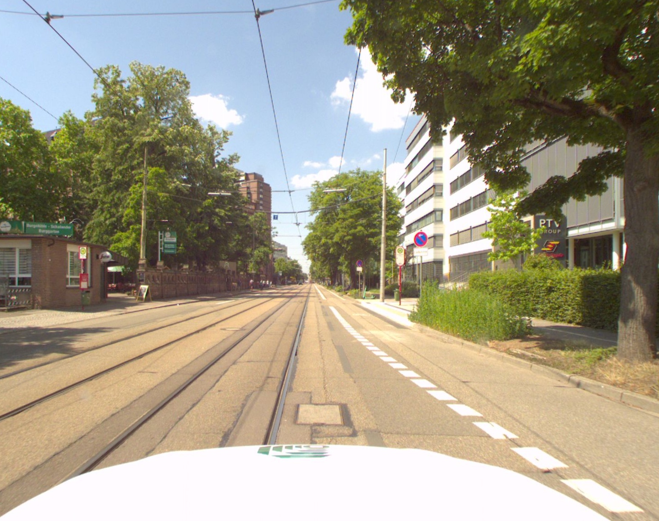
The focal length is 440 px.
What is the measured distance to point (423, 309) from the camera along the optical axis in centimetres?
1567

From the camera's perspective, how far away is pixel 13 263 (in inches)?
766

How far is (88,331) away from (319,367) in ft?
28.6

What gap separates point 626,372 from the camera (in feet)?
22.9

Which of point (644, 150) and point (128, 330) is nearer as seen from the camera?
point (644, 150)

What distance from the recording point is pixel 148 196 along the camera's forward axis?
33545 millimetres

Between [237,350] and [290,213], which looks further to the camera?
[290,213]

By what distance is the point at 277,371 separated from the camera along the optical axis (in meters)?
7.42

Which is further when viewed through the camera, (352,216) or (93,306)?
(352,216)

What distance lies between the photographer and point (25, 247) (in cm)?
1939

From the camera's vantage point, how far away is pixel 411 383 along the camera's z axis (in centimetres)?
669

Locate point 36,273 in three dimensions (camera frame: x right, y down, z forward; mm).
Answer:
(-13621, 566, 19185)

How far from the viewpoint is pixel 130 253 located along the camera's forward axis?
3347 centimetres

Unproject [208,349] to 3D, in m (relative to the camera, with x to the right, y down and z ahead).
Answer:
(-2.78, 1.98, 9.69)

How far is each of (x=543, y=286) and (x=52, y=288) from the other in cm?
2147

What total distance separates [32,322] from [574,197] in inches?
700

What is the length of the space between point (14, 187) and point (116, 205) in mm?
14994

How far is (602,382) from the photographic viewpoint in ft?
22.5

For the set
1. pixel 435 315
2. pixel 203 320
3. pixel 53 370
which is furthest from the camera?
pixel 203 320

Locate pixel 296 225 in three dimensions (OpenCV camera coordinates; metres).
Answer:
(-2.50, -2.46, 31.65)

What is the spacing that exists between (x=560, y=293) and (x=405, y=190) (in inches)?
2644

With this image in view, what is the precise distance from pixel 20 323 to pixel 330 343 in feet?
38.9

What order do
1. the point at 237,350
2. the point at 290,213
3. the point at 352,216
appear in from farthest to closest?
the point at 352,216 > the point at 290,213 > the point at 237,350
